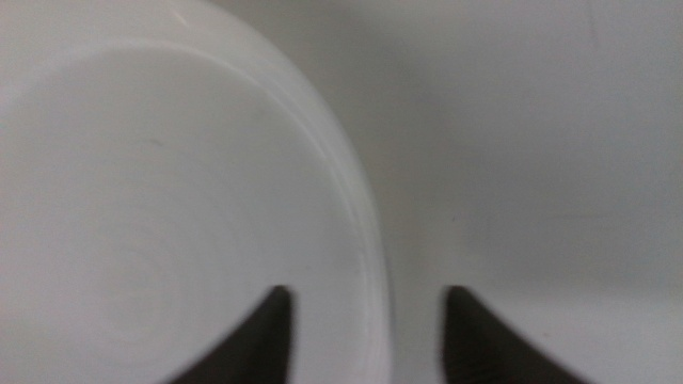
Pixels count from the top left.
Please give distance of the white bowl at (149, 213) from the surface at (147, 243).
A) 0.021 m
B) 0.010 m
B) 0.010 m
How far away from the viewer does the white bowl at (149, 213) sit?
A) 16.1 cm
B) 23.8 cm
A) 16.1 cm
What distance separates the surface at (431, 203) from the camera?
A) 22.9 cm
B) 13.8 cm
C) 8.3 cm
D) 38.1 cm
B) 13.8 cm
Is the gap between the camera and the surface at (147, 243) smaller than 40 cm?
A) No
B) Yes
B) Yes
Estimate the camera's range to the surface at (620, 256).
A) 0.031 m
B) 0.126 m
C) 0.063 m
B) 0.126 m
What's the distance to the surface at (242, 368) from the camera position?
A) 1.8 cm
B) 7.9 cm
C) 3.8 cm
B) 7.9 cm
